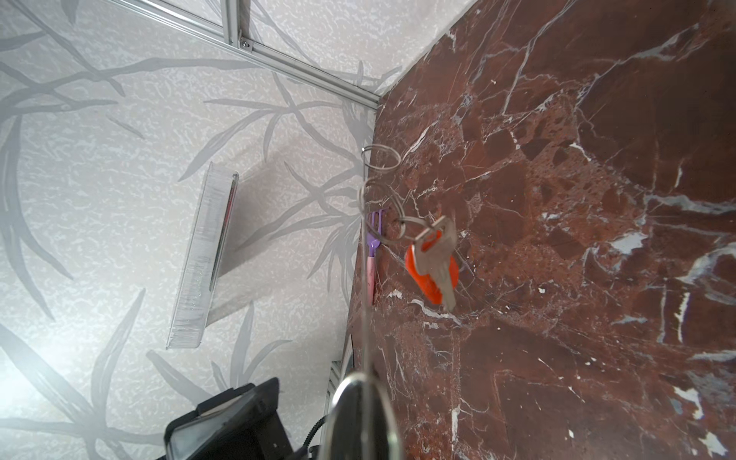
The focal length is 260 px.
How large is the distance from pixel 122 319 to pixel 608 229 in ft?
2.713

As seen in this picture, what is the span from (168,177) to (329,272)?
44.8cm

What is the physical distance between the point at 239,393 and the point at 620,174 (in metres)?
0.364

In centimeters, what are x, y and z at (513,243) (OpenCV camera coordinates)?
(17.9, 1.2, 29.9)

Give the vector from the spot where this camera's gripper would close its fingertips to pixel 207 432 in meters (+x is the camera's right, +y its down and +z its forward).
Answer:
(-0.086, 0.058, 0.056)

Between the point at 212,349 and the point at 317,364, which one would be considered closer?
the point at 212,349

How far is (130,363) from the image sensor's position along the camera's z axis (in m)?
0.571

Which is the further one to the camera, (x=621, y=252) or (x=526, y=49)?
(x=526, y=49)

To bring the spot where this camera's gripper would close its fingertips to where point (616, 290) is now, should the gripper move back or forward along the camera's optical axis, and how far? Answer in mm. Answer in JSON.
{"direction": "forward", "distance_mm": 117}

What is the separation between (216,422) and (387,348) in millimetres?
391

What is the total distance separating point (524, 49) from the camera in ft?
1.065

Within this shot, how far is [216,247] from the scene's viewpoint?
599 millimetres

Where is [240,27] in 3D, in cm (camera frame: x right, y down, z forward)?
(-26.8, -43.6, 59.1)

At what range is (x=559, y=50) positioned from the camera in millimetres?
285

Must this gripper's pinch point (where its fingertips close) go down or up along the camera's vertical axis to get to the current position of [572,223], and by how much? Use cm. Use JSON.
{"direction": "up", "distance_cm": 5.8}

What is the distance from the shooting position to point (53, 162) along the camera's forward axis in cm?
52.3

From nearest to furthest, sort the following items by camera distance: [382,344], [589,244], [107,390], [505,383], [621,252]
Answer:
[621,252] < [589,244] < [505,383] < [382,344] < [107,390]

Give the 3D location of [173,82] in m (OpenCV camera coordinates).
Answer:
(-0.429, -0.325, 0.603)

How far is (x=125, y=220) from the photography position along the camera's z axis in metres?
0.568

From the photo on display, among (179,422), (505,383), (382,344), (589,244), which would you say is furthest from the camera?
(382,344)

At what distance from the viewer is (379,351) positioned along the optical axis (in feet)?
1.723

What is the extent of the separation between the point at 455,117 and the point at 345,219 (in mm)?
419

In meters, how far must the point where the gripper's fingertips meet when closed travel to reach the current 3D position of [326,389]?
0.748

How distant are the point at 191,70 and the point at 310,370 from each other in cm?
77.4

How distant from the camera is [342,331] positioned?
2.487ft

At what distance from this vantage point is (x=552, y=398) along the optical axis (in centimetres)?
24.0

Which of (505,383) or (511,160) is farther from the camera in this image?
(511,160)
